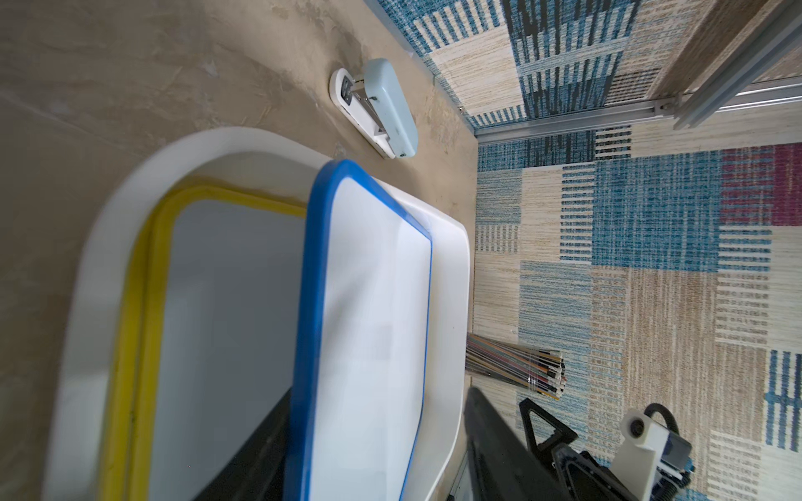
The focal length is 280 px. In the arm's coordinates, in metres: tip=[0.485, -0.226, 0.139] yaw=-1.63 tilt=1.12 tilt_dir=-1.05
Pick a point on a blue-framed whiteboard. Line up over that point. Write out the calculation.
Blue-framed whiteboard: at (369, 303)
Spot straight below the gripper: (350, 390)
Offset right in the image ≈ 0.017 m
Offset up in the image ≈ 0.027 m
Image right, in the arm's axes = (cos(yaw), sin(yaw)) = (cos(-1.63), sin(-1.63)) = (-0.059, -0.998)
Image up, in the arm's axes = (-sin(yaw), cos(yaw)) = (0.998, -0.059)
Move = offset right · image right + offset up · image up = 0.017 · (-0.059, -0.998) + 0.027 · (0.998, -0.059) = (0.026, -0.019) m
New position = tip + move = (0.485, -0.226) + (0.026, -0.019) = (0.511, -0.245) m
Length of the move = √(0.026² + (-0.019)²) = 0.032 m
Lined up before moving (within 0.02 m)? 0.032 ≥ 0.02, so no
